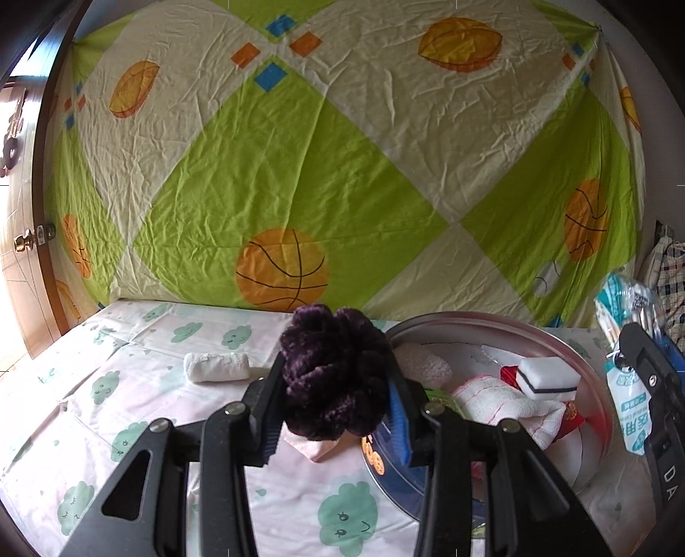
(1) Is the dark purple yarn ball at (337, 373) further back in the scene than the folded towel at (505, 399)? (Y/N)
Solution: N
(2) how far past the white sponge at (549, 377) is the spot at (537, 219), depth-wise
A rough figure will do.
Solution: about 15 centimetres
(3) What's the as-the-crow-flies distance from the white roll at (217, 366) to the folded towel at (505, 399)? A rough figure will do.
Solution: about 30 centimetres
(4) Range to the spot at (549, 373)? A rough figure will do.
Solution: about 18 centimetres
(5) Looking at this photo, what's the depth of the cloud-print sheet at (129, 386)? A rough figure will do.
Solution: about 24 centimetres
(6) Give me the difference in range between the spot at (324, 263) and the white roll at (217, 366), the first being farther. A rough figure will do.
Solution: about 11 centimetres
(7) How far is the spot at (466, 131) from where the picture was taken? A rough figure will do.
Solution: about 27 centimetres
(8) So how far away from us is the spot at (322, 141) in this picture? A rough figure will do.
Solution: about 30 centimetres
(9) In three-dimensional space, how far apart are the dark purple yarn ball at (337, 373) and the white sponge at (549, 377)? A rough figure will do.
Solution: about 22 centimetres
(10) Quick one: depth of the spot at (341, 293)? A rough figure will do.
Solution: about 41 centimetres
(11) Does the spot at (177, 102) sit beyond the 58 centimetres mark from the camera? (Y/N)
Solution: N
